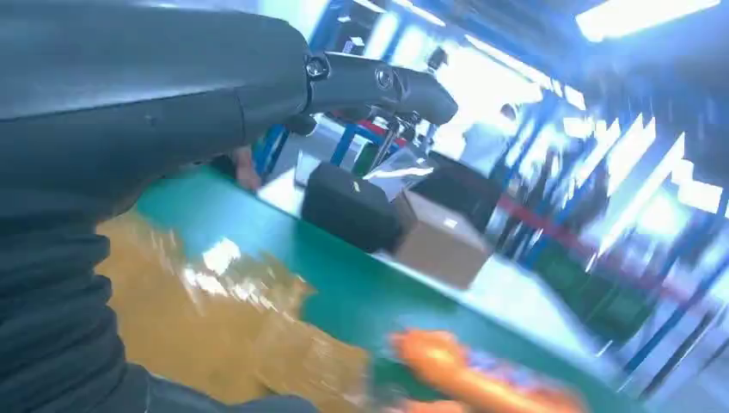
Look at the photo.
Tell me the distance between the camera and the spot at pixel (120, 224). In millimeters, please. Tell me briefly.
Somewhere near 461 millimeters.
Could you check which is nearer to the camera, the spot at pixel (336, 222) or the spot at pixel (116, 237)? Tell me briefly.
Closer: the spot at pixel (116, 237)
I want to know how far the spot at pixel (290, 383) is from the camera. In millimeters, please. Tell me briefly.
379 millimeters or so.
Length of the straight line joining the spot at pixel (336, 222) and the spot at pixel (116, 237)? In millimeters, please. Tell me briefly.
Around 447 millimeters.
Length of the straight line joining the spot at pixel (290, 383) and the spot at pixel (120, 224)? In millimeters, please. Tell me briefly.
Straight line: 294 millimeters.
